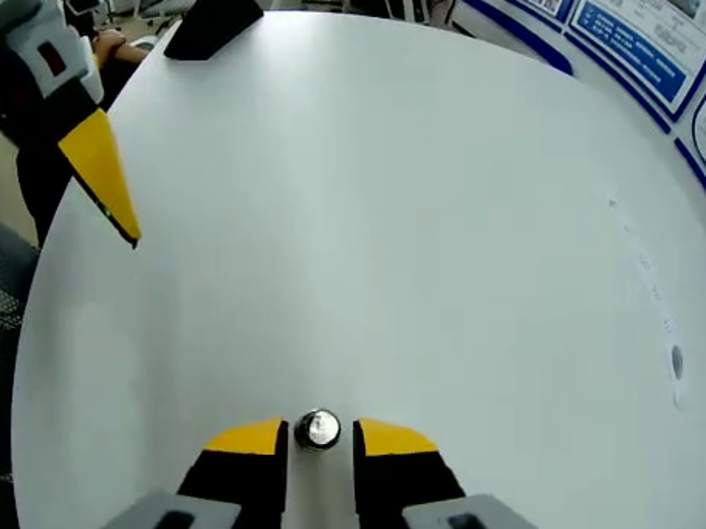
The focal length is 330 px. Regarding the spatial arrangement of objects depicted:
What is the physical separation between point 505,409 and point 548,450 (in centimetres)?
4.9

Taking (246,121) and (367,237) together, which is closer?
(367,237)

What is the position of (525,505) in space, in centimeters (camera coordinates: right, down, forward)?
(10.9, 14.3, 13.7)

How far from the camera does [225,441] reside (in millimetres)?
80

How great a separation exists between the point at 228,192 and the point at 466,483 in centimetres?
23.9

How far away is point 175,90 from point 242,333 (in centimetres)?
28.2

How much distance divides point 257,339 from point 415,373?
88mm

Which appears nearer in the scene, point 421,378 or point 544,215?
point 421,378

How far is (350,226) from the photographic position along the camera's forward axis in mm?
215

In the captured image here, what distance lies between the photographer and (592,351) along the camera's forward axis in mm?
200

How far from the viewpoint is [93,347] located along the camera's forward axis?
14.1cm

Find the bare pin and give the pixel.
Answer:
[319, 429]

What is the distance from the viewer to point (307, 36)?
388 millimetres

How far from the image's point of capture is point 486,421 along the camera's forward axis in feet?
0.534

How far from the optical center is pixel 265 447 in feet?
0.259

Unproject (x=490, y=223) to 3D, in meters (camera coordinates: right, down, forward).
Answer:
(0.109, -0.032, 0.242)

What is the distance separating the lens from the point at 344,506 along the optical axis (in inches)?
5.06
